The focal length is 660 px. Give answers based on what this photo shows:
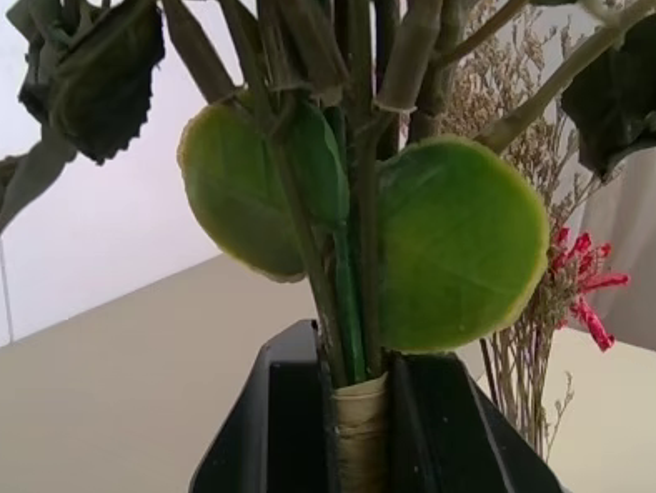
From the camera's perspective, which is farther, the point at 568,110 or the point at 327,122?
the point at 568,110

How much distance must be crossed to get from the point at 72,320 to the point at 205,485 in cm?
68.6

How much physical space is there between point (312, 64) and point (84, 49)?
0.04 meters

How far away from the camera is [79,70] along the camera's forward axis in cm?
9.3

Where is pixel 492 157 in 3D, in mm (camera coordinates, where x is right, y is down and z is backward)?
(20, -11, -83)

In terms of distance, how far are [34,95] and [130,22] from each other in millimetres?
19

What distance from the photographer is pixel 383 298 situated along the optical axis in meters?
0.08

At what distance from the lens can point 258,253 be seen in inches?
3.50

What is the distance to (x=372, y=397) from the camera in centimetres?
8.6

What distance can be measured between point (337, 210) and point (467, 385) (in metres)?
0.03

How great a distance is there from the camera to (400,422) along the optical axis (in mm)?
81

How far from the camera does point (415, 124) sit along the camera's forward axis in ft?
0.28

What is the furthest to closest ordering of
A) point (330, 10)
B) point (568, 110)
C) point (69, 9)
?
point (568, 110) → point (69, 9) → point (330, 10)

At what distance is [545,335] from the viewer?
0.28 m

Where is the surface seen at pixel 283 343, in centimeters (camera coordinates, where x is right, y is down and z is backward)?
(-0.6, 1.4, -9.0)

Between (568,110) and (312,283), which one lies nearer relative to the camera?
(312,283)

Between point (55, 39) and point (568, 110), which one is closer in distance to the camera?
point (55, 39)

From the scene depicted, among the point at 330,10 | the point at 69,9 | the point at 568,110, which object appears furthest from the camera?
the point at 568,110

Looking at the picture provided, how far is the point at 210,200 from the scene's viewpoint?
8.8 centimetres

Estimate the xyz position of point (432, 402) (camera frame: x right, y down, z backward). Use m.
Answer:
(0.013, 0.019, -0.080)

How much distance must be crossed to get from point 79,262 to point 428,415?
2.214 feet

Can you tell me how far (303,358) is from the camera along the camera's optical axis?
86mm

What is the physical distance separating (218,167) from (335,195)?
0.055 ft
